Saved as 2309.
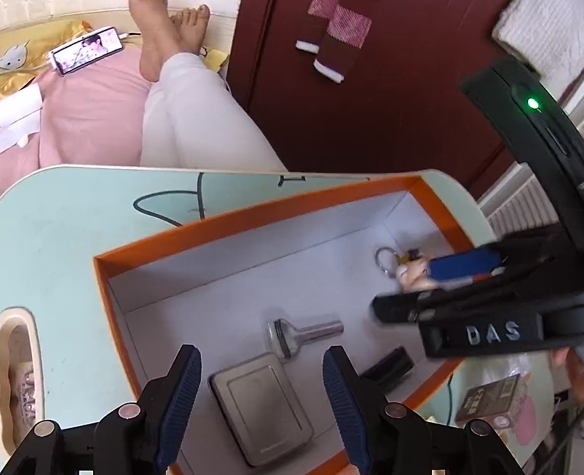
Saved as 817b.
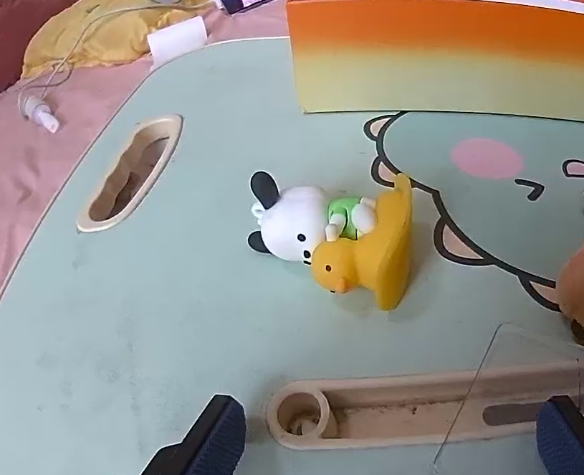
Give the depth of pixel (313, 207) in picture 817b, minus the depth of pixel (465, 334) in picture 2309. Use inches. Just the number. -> 1.6
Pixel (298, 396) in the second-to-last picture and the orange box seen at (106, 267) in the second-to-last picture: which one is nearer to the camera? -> orange box seen at (106, 267) in the second-to-last picture
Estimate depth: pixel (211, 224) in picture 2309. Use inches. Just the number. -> 5.9
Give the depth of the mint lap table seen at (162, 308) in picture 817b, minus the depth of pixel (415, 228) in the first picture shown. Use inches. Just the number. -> -3.3
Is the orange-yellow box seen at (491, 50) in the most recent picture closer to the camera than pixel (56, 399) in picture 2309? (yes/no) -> no
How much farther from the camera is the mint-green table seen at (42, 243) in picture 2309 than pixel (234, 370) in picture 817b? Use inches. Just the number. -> 1.1
